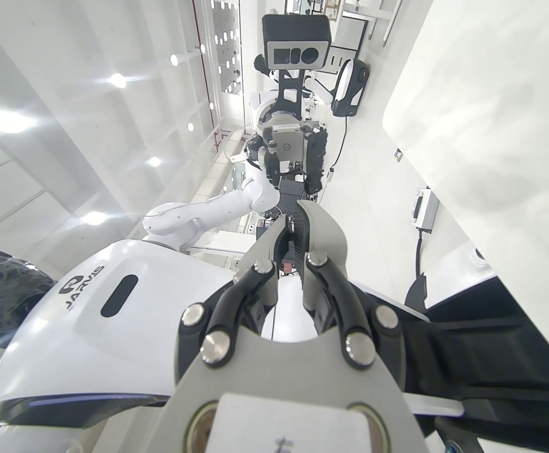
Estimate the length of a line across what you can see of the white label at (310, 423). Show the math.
Physical size ≈ 3.6 cm
Edges: (213, 423), (367, 423)
Size in the image = 367 - 213 = 154 px
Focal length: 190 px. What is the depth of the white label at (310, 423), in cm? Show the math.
Depth = focal length × physical size / size in the image = 190 × 3.6 / 154 = 4.4 cm
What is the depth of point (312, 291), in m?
0.088
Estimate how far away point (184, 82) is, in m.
5.740
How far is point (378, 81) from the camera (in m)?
2.145
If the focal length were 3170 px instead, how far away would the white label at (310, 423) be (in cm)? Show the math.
Depth = focal length × physical size / size in the image = 3170 × 3.6 / 154 = 74.1 cm
